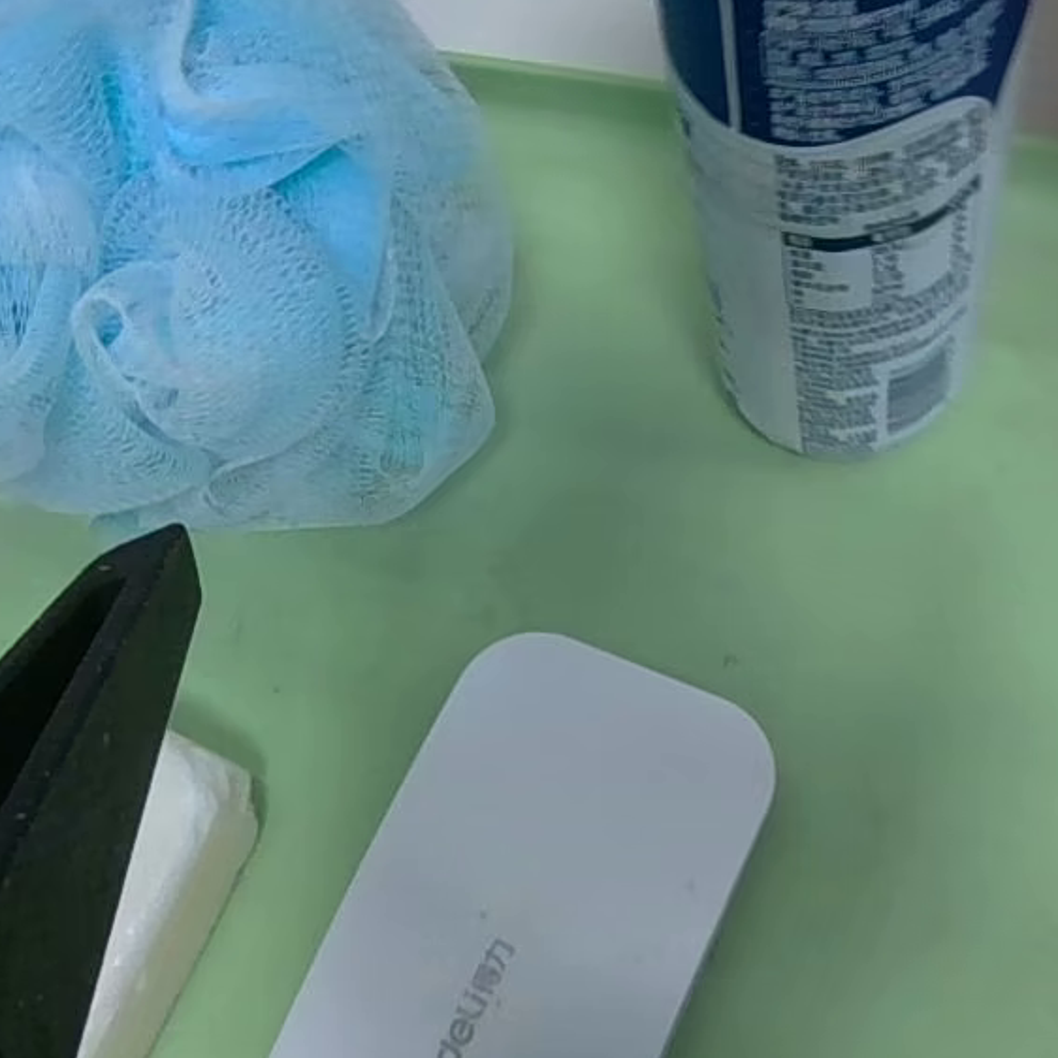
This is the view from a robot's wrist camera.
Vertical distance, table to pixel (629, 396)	0 millimetres
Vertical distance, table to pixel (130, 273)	95 millimetres
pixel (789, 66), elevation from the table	122 millimetres
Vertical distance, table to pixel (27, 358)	98 millimetres
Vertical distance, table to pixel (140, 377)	87 millimetres
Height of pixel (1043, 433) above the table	0 millimetres
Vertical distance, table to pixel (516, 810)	29 millimetres
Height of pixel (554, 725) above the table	28 millimetres
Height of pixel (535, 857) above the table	29 millimetres
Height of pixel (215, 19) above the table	99 millimetres
